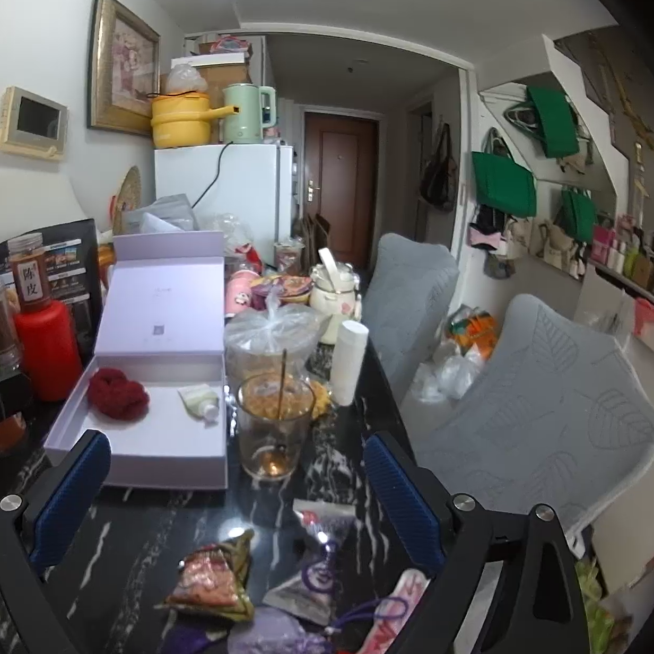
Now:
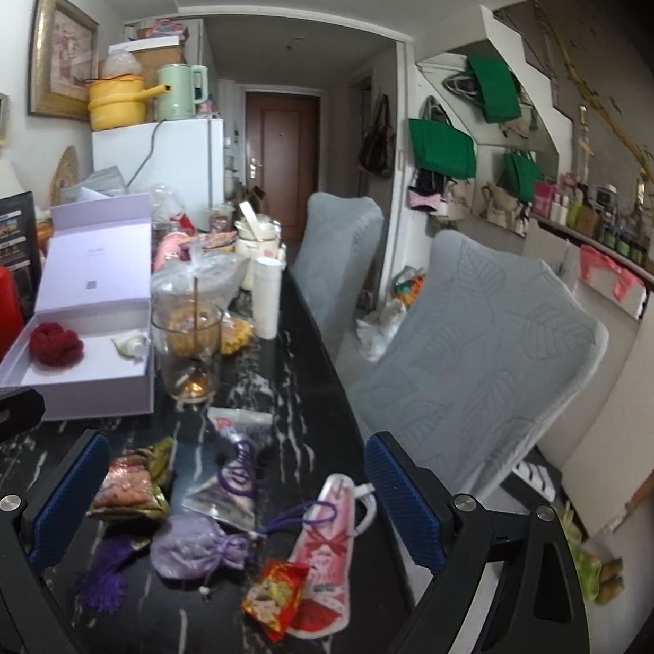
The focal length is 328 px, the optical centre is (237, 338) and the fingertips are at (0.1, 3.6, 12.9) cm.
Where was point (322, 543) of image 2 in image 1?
[391, 637]
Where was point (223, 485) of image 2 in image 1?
[305, 583]
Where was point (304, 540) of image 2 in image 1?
[374, 634]
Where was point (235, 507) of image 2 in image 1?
[314, 603]
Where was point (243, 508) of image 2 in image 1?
[321, 604]
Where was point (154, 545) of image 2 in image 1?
[232, 638]
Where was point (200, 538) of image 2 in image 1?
[282, 638]
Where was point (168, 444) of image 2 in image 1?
[249, 535]
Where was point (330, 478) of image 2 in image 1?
[405, 574]
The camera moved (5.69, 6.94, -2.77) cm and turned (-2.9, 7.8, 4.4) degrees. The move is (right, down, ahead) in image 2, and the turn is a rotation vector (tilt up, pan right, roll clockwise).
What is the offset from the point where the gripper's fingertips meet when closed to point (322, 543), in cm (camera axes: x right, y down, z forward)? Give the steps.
In image 1: (391, 637)
Lens distortion: too large to triangulate
Estimated depth ≈ 22.8 cm
Right of the camera ≈ 7.0 cm
Down from the camera ≈ 17.1 cm
From the fingertips = (right, down, depth) − fingertips = (7.0, 17.1, 22.8) − (0.1, 3.6, 12.9) = (6.9, 13.5, 9.9) cm
Between the fingers? no
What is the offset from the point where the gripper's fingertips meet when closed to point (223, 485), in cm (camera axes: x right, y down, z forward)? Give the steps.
In image 1: (305, 583)
Lens distortion: too large to triangulate
Estimated depth ≈ 26.5 cm
Right of the camera ≈ -1.3 cm
Down from the camera ≈ 12.8 cm
From the fingertips = (right, down, depth) − fingertips = (-1.3, 12.8, 26.5) − (0.1, 3.6, 12.9) = (-1.4, 9.2, 13.6) cm
Between the fingers? no
